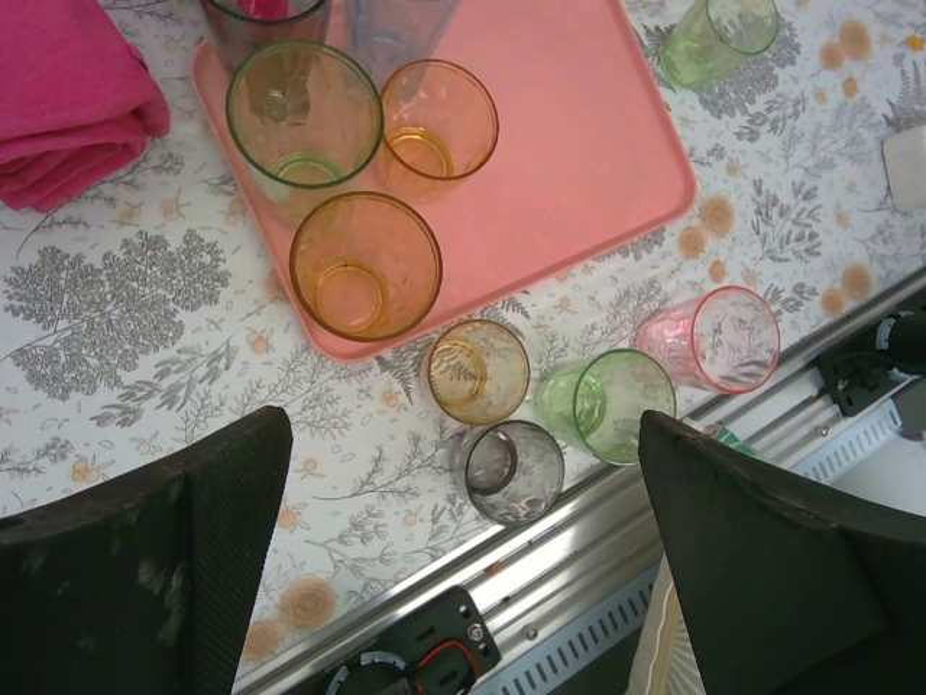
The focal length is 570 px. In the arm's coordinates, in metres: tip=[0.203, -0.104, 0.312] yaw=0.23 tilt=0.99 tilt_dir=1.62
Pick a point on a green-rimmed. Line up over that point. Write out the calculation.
Green-rimmed: at (593, 401)
Going straight down, the gripper lands at: (363, 409)
Gap right in the picture ≈ 0.194 m
Gap up in the picture ≈ 0.007 m
Picture right, in the arm's axes = (cos(yaw), sin(yaw)) = (cos(0.23), sin(0.23)) = (0.974, 0.228)
Picture up, in the arm's axes = (-sin(yaw), cos(yaw)) = (-0.228, 0.974)
Move = gap right × picture right + gap up × picture up = 0.194 × (0.974, 0.228) + 0.007 × (-0.228, 0.974) = (0.187, 0.051) m
Goal = tip + move = (0.203, -0.104) + (0.187, 0.051) = (0.390, -0.053) m
Length of the move = √(0.187² + 0.051²) = 0.194 m
Lined up before the move (within 0.02 m)? 0.194 ≥ 0.02, so no
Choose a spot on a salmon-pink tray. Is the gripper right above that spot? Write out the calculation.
Salmon-pink tray: at (586, 173)
Going straight down, the gripper lands at: (363, 409)
Gap right in the picture ≈ 0.193 m
Gap up in the picture ≈ 0.211 m
Picture right, in the arm's axes = (cos(yaw), sin(yaw)) = (cos(0.23), sin(0.23)) = (0.974, 0.228)
Picture up, in the arm's axes = (-sin(yaw), cos(yaw)) = (-0.228, 0.974)
Move = gap right × picture right + gap up × picture up = 0.193 × (0.974, 0.228) + 0.211 × (-0.228, 0.974) = (0.140, 0.250) m
Goal = tip + move = (0.203, -0.104) + (0.140, 0.250) = (0.343, 0.146) m
Length of the move = √(0.140² + 0.250²) = 0.287 m
Lined up (within 0.02 m)? 0.287 ≥ 0.02, so no
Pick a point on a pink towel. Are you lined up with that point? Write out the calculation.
Pink towel: at (81, 102)
Going straight down, the gripper lands at: (363, 409)
Gap right in the picture ≈ -0.180 m
Gap up in the picture ≈ 0.187 m
Picture right, in the arm's axes = (cos(yaw), sin(yaw)) = (cos(0.23), sin(0.23)) = (0.974, 0.228)
Picture up, in the arm's axes = (-sin(yaw), cos(yaw)) = (-0.228, 0.974)
Move = gap right × picture right + gap up × picture up = -0.180 × (0.974, 0.228) + 0.187 × (-0.228, 0.974) = (-0.218, 0.141) m
Goal = tip + move = (0.203, -0.104) + (-0.218, 0.141) = (-0.015, 0.037) m
Length of the move = √((-0.218)² + 0.141²) = 0.260 m
Lined up (within 0.02 m)? 0.260 ≥ 0.02, so no
